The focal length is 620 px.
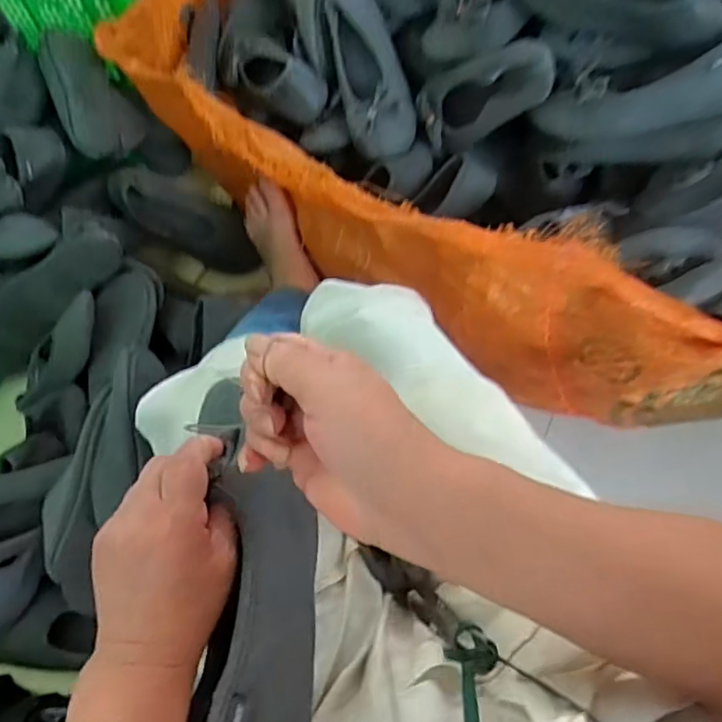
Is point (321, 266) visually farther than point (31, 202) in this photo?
No

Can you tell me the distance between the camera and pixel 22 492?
0.72 m

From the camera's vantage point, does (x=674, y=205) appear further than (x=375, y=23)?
No

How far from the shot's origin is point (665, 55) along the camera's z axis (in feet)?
2.29

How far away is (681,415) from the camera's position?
0.74m

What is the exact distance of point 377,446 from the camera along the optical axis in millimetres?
269

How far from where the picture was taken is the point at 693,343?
0.64 metres

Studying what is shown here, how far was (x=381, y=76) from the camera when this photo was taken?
0.85 metres

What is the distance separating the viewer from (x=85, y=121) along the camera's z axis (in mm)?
918

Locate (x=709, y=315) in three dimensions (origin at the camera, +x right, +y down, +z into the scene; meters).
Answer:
(0.369, -0.048, 0.658)

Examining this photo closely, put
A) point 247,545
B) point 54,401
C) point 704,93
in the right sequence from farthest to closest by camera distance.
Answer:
point 54,401, point 704,93, point 247,545

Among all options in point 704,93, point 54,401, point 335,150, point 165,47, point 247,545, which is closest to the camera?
point 247,545

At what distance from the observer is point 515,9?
2.568 feet

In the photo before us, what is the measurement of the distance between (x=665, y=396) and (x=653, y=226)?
0.21m

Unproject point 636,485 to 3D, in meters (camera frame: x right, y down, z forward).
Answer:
(0.508, 0.229, 1.142)

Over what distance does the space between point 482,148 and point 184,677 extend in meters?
0.81

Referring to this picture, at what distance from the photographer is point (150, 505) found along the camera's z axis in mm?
341

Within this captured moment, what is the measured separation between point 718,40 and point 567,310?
0.34 meters

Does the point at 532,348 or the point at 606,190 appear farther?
the point at 606,190

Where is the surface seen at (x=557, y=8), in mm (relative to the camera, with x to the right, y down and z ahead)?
(239, -430, 755)

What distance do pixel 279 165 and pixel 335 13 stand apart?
0.839ft

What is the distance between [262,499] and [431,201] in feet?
1.81

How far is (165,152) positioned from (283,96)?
25.0 cm
